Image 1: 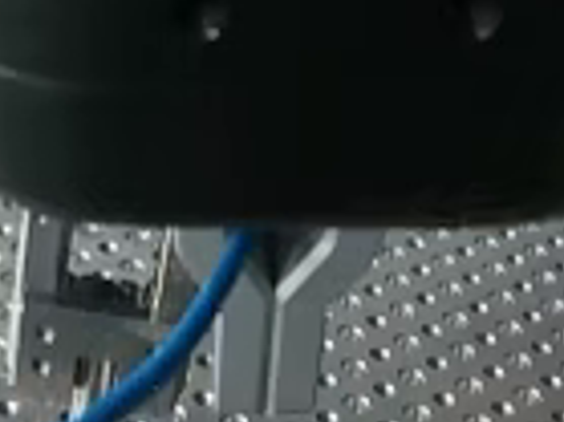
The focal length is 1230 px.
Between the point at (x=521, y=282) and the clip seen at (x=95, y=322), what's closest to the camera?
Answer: the clip seen at (x=95, y=322)
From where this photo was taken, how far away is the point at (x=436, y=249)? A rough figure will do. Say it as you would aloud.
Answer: fifty centimetres
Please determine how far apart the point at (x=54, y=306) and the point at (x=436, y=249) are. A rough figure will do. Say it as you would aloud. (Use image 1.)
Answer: thirty-one centimetres
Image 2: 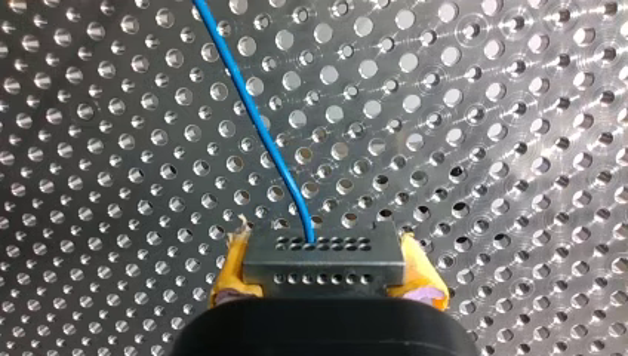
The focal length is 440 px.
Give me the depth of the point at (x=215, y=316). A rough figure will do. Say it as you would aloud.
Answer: eight centimetres
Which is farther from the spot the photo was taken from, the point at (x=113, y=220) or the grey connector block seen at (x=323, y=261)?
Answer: the point at (x=113, y=220)
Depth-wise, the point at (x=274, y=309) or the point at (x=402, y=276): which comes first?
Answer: the point at (x=274, y=309)
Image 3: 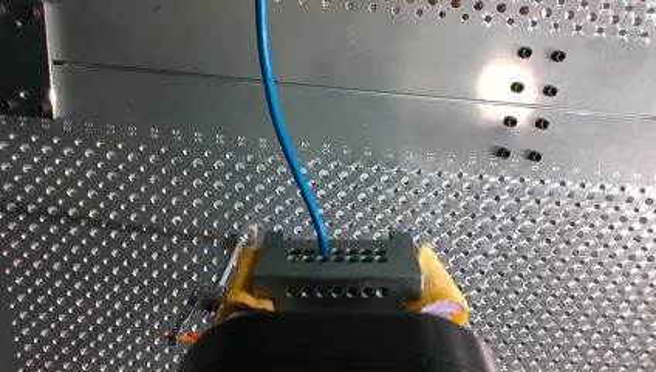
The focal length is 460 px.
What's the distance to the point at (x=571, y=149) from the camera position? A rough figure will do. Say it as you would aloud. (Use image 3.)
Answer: forty-four centimetres
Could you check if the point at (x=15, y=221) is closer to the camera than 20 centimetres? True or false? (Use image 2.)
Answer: false
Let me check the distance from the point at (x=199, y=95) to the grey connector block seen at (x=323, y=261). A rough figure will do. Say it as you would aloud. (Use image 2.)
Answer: sixteen centimetres
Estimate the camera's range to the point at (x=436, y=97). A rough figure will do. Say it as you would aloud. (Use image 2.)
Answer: twenty-three centimetres
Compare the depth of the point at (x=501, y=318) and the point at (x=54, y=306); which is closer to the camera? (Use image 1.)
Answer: the point at (x=54, y=306)
